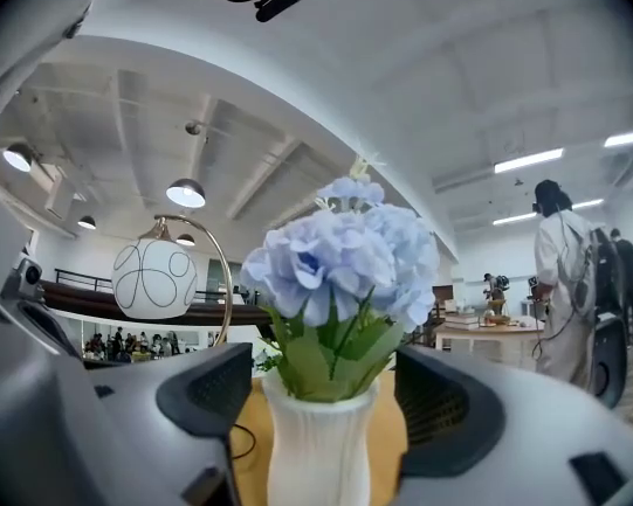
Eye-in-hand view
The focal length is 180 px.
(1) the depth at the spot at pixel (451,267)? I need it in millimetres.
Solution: 4502 millimetres.
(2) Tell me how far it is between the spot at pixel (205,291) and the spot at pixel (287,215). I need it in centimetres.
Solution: About 367.7 centimetres, straight-line.
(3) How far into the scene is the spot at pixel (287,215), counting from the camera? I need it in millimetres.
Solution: 5383 millimetres.
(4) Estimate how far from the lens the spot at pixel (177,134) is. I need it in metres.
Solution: 2.195 metres.
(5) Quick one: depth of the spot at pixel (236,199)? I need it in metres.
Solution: The camera is 4.599 metres from the spot at pixel (236,199).
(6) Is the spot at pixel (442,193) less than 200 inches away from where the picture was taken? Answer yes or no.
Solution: yes
